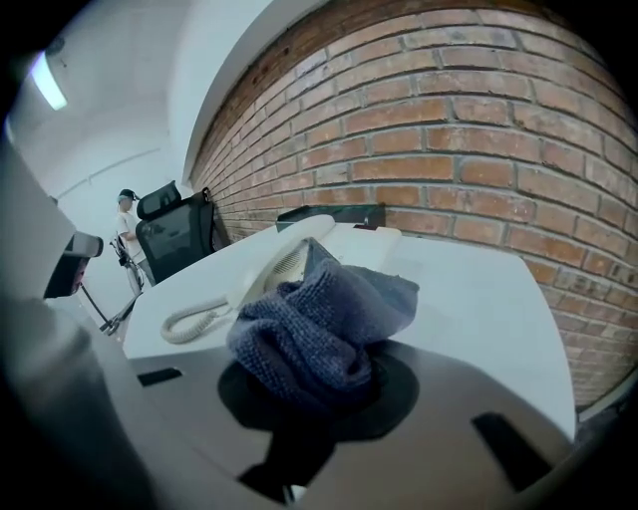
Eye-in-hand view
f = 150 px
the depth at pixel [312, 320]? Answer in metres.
0.064 m
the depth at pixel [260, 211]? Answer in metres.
0.729 m
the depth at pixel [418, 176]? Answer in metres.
0.265 m
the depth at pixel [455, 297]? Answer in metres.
0.163 m
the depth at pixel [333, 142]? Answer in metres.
0.343 m
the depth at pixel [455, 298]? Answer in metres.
0.161 m
